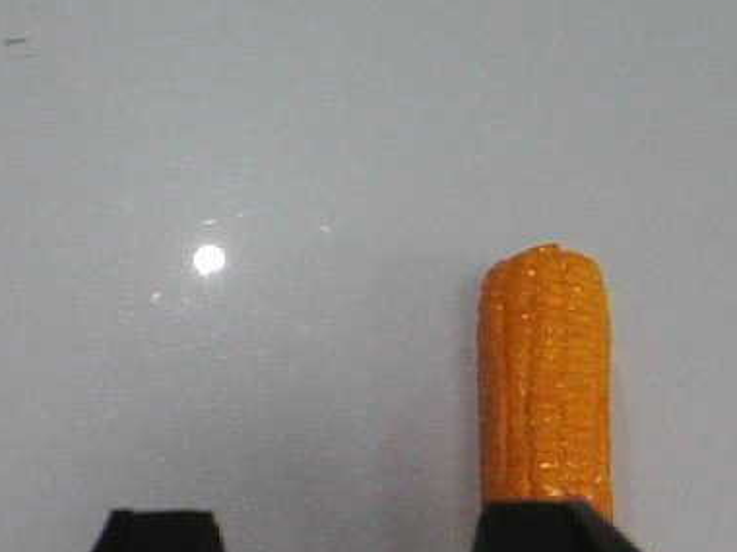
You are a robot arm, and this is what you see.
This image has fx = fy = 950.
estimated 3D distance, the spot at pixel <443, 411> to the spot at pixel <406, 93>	14.4 cm
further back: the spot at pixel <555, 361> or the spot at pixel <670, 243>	The spot at pixel <670, 243>
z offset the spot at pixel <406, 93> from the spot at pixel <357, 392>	6.6 cm
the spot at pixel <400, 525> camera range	31.9 cm
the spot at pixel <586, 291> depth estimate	31.6 cm
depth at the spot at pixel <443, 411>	33.9 cm
